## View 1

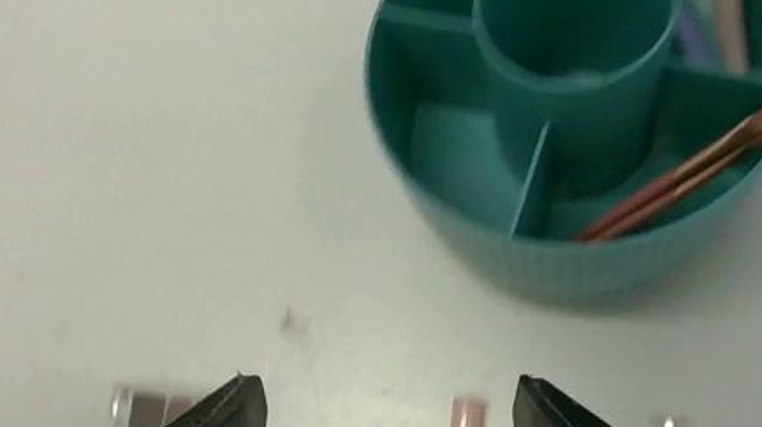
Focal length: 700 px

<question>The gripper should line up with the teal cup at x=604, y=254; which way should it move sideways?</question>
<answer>Right</answer>
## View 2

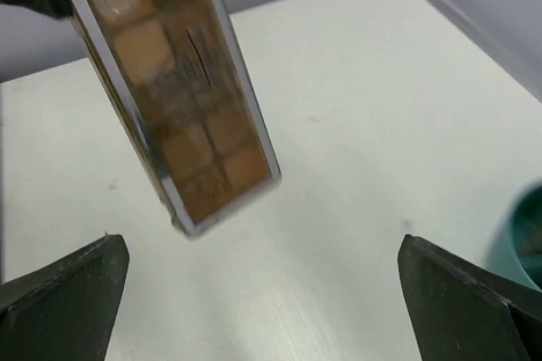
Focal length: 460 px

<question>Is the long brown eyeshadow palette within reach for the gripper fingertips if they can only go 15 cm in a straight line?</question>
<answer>Yep</answer>
